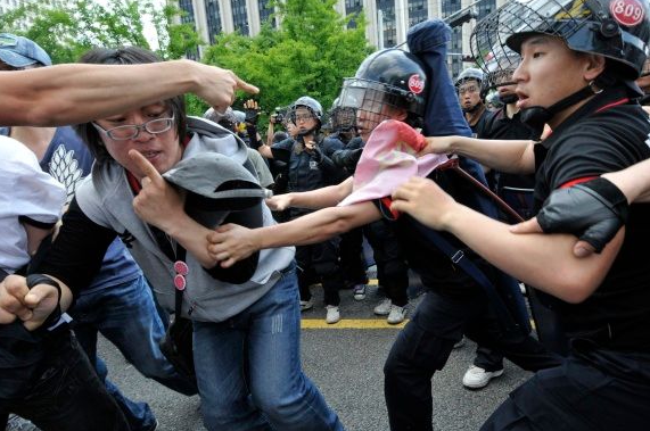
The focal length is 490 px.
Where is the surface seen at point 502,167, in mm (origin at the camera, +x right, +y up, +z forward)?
(758, 204, 2102)

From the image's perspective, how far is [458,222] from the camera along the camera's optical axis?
1.25 metres

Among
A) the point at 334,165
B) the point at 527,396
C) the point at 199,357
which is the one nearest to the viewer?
the point at 527,396

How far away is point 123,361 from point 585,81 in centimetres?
386

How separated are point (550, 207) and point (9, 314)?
1614 millimetres

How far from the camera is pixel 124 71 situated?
1.20m

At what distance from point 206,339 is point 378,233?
298cm

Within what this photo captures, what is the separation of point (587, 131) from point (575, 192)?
25 centimetres

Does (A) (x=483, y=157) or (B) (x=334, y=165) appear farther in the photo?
(B) (x=334, y=165)

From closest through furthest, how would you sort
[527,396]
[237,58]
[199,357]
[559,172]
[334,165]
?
1. [559,172]
2. [527,396]
3. [199,357]
4. [334,165]
5. [237,58]

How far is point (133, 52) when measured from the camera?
5.84ft

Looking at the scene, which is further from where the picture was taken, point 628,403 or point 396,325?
point 396,325

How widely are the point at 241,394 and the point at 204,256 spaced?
639 millimetres

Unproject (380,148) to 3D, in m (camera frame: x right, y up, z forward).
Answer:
(0.22, 0.27, 1.96)

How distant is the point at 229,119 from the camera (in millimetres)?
5272

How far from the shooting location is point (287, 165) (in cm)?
540

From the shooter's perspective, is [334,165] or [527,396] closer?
[527,396]

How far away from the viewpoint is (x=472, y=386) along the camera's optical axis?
10.0ft

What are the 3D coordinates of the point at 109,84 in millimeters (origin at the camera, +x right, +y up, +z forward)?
(-514, 313, 1176)

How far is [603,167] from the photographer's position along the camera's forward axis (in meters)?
1.13

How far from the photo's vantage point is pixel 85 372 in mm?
1888

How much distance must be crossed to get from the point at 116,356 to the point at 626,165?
13.3 feet

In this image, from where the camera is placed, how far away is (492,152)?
2.07 m
